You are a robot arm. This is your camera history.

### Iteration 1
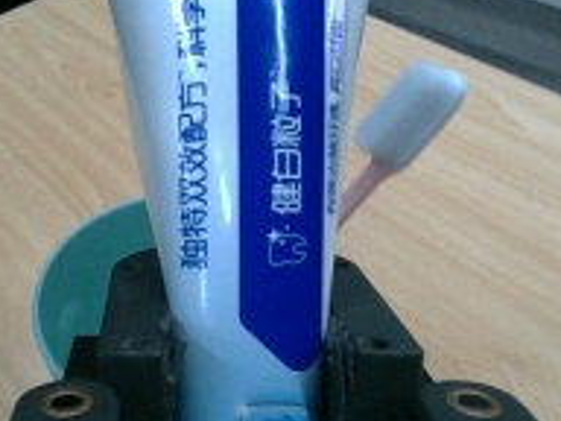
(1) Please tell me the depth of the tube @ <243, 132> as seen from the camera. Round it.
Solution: 8 cm.
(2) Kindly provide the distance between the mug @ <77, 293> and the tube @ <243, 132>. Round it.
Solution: 15 cm.

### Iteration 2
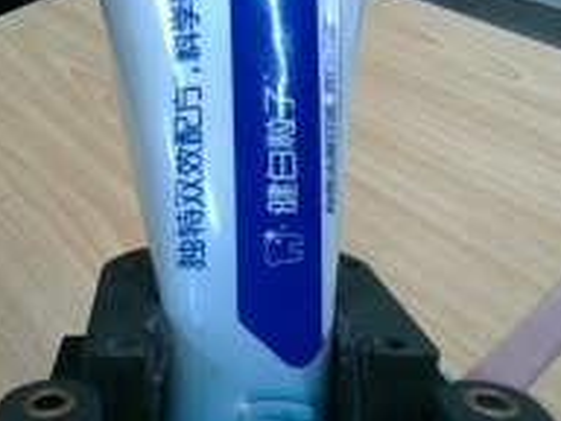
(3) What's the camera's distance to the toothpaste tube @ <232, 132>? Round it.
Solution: 8 cm.
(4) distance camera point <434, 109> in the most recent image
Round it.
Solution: 34 cm.
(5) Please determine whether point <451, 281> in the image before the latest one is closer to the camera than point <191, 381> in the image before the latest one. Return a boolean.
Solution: False
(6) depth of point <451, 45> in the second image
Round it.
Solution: 39 cm.
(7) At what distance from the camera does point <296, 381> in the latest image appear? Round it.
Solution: 8 cm.
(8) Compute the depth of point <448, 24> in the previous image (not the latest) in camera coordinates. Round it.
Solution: 170 cm.
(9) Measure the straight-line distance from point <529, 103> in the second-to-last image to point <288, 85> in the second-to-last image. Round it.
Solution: 39 cm.
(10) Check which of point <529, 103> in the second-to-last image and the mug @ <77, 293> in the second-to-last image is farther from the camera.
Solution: Point <529, 103> in the second-to-last image.
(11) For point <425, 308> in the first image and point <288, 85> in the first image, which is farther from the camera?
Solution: Point <425, 308> in the first image.
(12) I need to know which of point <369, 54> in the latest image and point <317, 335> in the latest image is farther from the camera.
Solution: Point <369, 54> in the latest image.
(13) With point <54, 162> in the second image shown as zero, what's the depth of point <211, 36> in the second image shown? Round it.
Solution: -23 cm.
